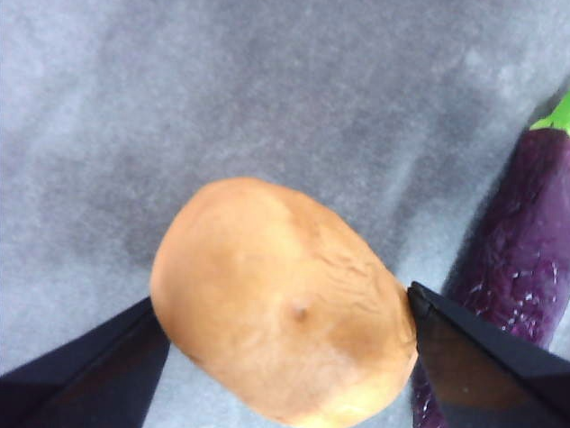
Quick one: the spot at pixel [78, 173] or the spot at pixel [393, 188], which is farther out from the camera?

the spot at pixel [393, 188]

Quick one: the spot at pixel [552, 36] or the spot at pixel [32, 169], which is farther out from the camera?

the spot at pixel [552, 36]

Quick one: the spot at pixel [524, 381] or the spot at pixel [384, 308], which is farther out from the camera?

the spot at pixel [384, 308]

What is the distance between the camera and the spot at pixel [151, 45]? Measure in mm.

126 millimetres

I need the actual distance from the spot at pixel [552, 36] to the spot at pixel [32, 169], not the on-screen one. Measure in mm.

200 millimetres

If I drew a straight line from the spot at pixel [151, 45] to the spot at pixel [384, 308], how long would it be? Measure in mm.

105 millimetres

